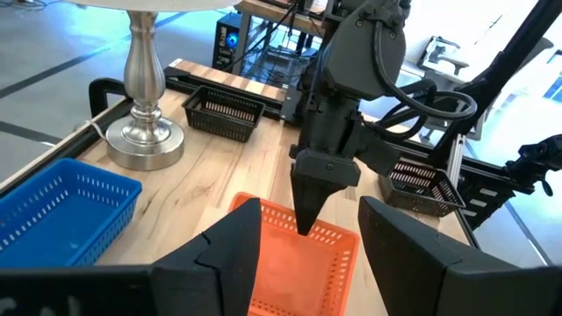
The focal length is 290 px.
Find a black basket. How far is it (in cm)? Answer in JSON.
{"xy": [226, 118], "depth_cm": 58.6}
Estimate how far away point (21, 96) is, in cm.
177.9
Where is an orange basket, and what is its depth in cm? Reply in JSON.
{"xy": [307, 262], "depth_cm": 38.9}
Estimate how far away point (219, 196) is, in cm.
48.5
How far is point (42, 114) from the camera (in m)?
1.688
